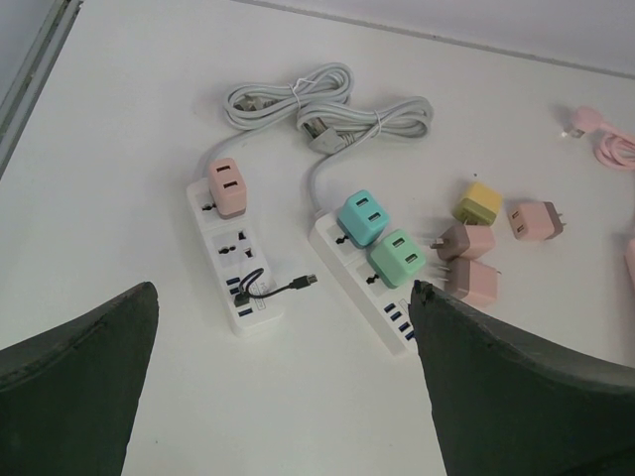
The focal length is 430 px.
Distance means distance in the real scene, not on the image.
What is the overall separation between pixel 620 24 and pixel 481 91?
23.4 cm

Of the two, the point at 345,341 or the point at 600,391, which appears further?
the point at 345,341

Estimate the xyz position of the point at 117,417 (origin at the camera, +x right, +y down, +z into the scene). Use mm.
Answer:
(-53, 48, 109)

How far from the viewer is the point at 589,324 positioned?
1.587ft

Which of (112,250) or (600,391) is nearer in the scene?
(600,391)

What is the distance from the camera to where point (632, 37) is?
2.198ft

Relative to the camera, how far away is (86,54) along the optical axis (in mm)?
503

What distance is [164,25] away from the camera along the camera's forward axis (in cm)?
55.1

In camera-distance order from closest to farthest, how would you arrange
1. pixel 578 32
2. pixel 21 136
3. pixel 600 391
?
pixel 600 391 < pixel 21 136 < pixel 578 32

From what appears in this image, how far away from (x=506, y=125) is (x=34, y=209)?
588 millimetres

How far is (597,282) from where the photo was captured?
51.2cm

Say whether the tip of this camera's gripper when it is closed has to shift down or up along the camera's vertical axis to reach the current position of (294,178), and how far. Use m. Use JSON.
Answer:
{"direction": "up", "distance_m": 0.087}

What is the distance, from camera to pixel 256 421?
1.199 feet

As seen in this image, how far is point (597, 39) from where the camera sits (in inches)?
26.48

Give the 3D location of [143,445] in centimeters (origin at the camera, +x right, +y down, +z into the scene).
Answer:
(-14.3, 17.1, 33.8)

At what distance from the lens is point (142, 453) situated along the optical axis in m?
0.336

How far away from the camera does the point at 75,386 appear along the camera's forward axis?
87 millimetres

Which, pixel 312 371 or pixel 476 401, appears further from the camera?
pixel 312 371

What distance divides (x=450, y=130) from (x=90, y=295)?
47.3cm

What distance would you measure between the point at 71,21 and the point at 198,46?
6.68 inches

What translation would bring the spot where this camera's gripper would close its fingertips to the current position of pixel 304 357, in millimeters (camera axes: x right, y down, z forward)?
(-1, 94, 250)

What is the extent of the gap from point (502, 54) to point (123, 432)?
73.3 cm

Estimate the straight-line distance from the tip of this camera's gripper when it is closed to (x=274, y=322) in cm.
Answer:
25.3

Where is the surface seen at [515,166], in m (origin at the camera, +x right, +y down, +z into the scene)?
(0.255, -0.093, 0.569)

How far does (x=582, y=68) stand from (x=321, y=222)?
548 mm

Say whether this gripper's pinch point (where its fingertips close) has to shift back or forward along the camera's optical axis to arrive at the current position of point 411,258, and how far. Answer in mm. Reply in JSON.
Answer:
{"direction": "forward", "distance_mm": 236}

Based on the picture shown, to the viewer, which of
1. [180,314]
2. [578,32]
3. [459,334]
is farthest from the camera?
[578,32]
